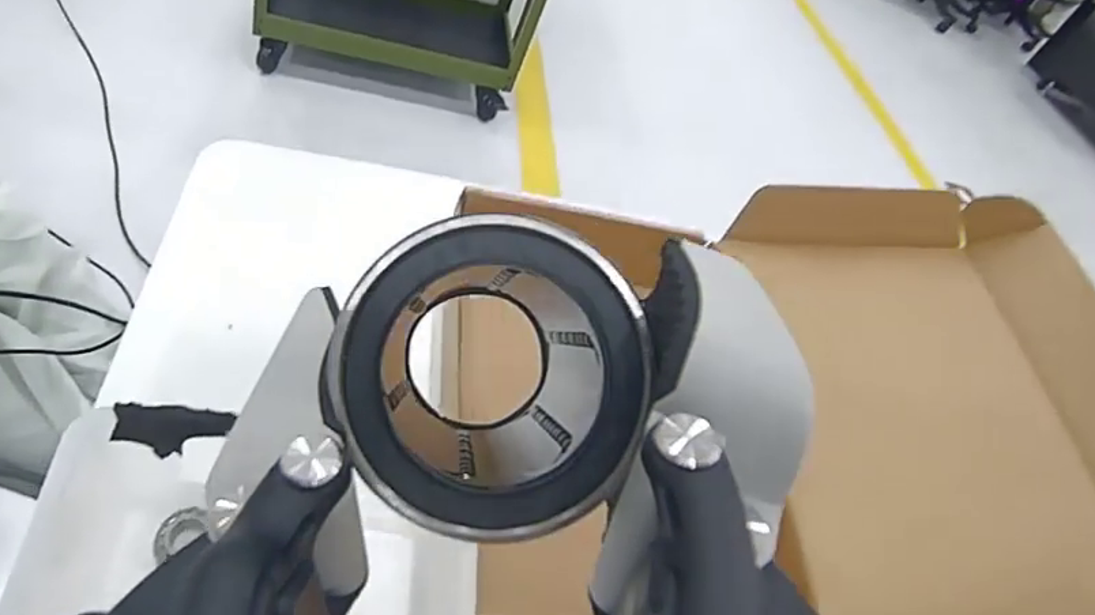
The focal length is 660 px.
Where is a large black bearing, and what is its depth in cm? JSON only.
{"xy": [537, 468], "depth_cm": 10.2}
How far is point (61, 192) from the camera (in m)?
1.269
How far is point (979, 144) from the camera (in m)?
2.556
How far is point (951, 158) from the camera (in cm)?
240.1
